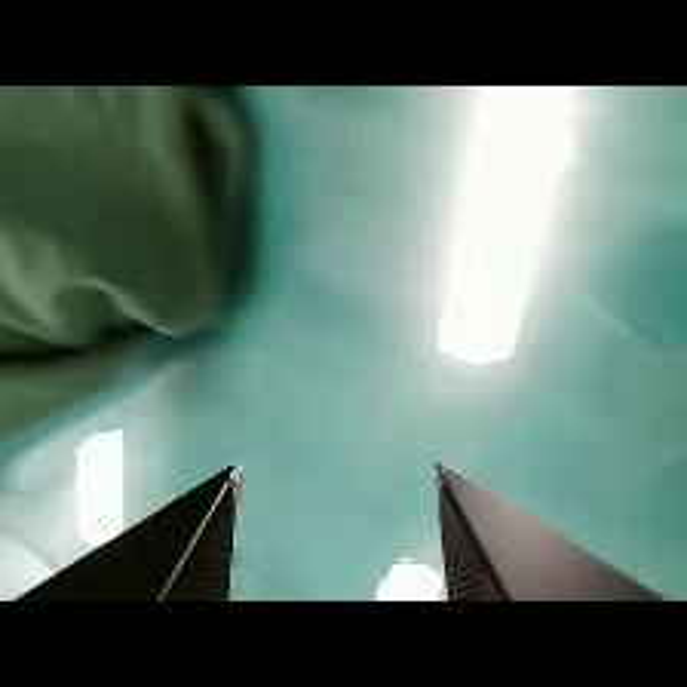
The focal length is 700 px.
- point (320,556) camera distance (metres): 0.34
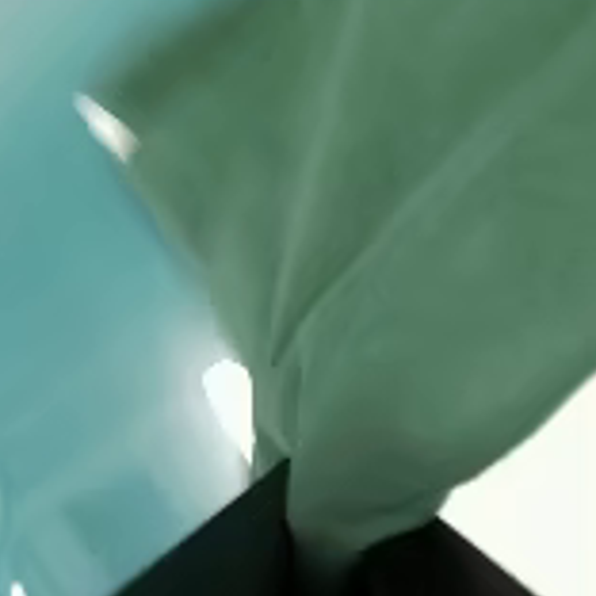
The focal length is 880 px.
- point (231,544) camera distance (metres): 0.12
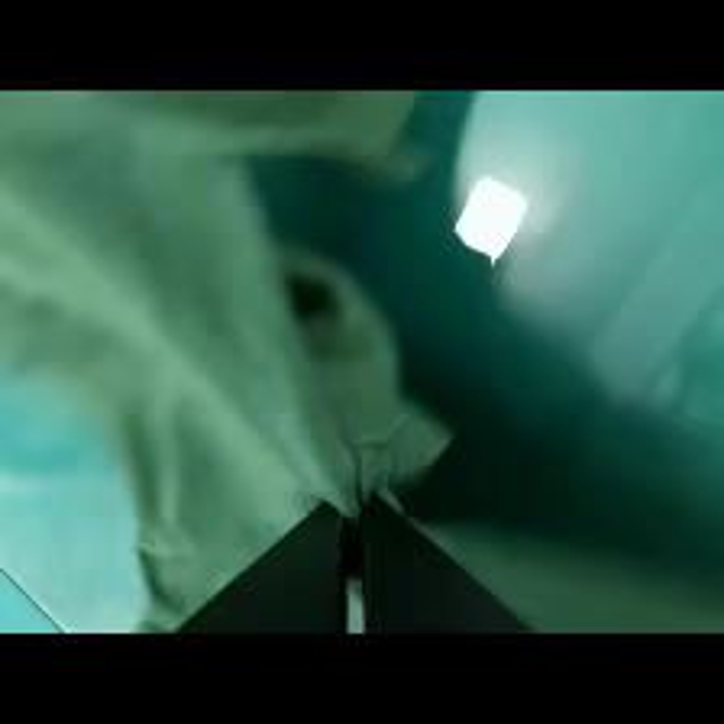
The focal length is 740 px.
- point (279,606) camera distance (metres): 0.11
